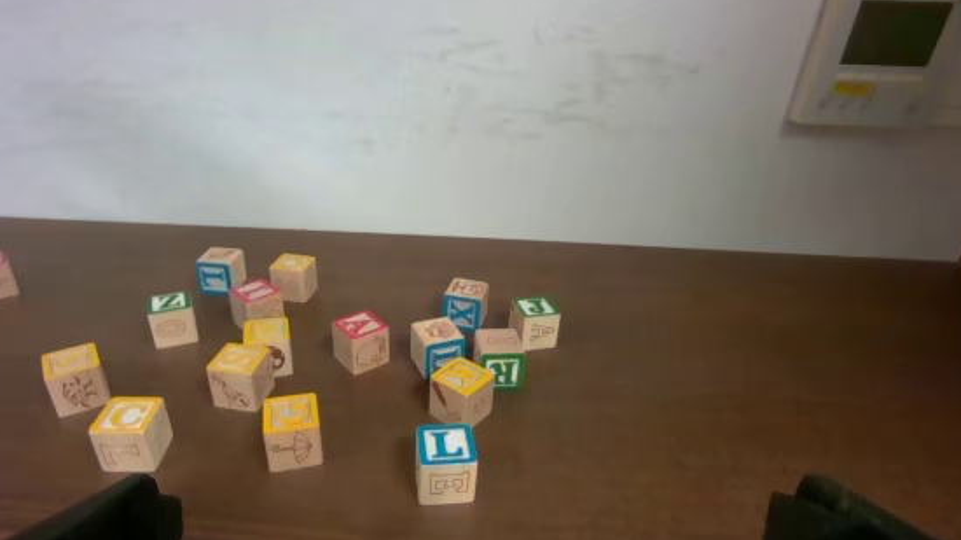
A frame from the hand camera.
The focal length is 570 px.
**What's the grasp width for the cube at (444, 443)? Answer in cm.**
3.2

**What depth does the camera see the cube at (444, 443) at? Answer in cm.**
30.9

